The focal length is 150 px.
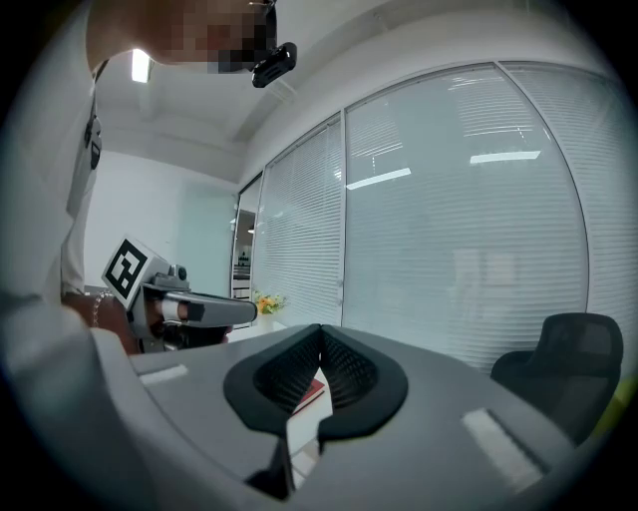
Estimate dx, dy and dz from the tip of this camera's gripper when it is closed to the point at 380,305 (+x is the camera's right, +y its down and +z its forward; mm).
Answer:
(262, 184, 492)

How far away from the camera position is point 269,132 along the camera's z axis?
1.706 m

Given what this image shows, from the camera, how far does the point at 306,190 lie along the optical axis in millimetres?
1028

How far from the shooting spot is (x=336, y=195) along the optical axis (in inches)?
32.85

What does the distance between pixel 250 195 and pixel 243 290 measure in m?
1.668

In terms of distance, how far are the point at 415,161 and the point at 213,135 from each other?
3046 millimetres

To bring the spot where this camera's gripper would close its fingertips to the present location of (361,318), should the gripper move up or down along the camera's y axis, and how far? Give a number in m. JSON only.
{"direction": "down", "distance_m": 0.262}

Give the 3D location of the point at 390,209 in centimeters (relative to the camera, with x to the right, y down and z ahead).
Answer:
(30.5, -18.2, 61.4)

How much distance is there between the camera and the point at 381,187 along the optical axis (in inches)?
25.60

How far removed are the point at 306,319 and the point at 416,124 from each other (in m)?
1.228

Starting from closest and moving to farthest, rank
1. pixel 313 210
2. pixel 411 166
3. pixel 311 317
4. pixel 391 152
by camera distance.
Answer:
1. pixel 411 166
2. pixel 391 152
3. pixel 311 317
4. pixel 313 210

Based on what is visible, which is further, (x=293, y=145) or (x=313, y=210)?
(x=293, y=145)

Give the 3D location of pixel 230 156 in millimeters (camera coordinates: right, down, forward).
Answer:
(-1550, -1624, 2117)

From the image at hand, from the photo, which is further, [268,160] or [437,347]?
[268,160]

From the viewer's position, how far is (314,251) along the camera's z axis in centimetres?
89.8

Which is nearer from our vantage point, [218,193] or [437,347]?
[437,347]

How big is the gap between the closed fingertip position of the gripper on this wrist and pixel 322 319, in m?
0.763

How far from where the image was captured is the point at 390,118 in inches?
24.64

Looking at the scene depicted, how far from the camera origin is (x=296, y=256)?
1.008m

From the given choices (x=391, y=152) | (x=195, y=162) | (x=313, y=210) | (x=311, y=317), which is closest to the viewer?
(x=391, y=152)

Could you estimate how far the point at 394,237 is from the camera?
1.944ft

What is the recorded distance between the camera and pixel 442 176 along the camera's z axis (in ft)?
1.524

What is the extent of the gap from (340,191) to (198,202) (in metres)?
2.153

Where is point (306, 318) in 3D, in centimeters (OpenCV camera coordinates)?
(-8.7, 42.0, 87.4)

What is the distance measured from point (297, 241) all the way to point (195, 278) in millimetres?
1783

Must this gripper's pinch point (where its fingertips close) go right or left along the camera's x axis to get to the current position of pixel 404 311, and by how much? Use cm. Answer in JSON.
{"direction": "right", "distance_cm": 33.7}

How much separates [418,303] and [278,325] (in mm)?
912
